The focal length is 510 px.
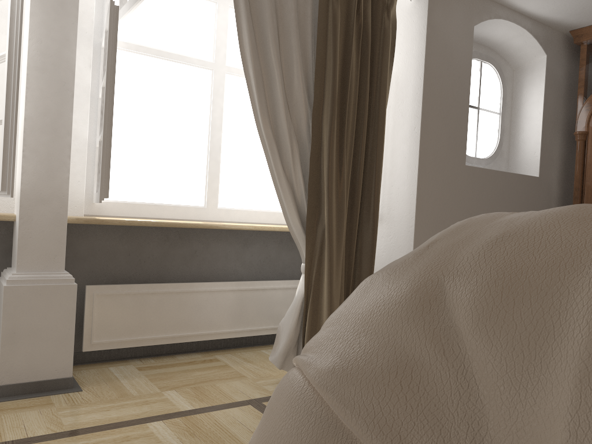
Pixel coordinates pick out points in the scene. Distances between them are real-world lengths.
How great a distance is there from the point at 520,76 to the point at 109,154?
2970 mm

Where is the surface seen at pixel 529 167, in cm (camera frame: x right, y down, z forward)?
(167, -39, 367)

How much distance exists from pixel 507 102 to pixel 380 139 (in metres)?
1.49

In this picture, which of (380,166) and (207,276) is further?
(207,276)

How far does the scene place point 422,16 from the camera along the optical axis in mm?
2944

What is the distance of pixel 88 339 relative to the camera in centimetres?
272

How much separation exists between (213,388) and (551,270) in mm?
2370

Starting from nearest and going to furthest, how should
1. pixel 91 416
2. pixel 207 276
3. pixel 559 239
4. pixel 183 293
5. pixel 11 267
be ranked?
1. pixel 559 239
2. pixel 91 416
3. pixel 11 267
4. pixel 183 293
5. pixel 207 276

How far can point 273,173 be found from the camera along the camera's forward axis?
2636mm

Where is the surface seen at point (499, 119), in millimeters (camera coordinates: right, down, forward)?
(1473, -737, 3705)

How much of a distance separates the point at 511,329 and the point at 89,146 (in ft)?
9.51

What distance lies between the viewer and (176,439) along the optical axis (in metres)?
1.94

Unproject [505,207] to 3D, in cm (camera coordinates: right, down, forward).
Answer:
(139, -10, 340)

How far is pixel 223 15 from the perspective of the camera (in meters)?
3.31

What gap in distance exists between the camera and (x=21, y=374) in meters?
2.27

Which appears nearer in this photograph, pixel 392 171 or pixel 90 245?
pixel 90 245

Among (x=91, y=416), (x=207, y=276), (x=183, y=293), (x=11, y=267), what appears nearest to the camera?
(x=91, y=416)

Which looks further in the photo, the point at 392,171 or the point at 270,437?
the point at 392,171

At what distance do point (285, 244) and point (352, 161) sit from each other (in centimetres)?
92

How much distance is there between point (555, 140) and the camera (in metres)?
3.70

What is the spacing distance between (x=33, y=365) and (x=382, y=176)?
2.13 metres

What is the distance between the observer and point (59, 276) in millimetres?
2360

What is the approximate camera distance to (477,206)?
10.6 ft
